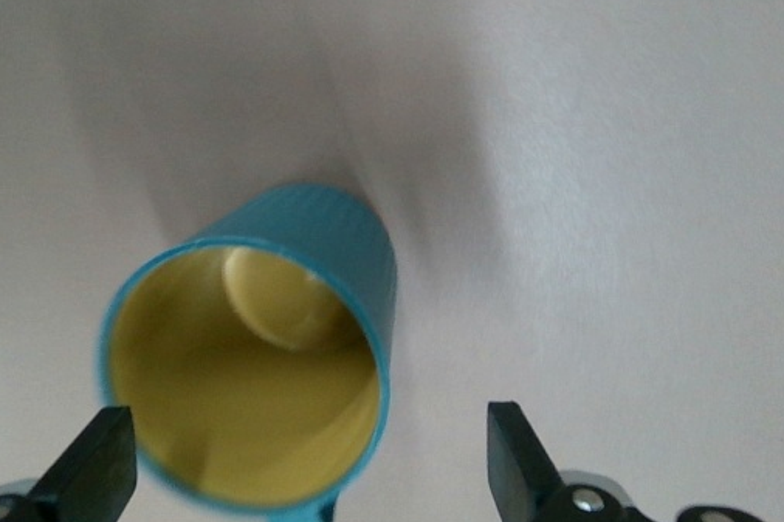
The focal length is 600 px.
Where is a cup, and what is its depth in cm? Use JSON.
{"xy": [245, 341], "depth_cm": 24.0}
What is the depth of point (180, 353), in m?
0.205
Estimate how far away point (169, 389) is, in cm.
18.9
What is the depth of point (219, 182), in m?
0.246
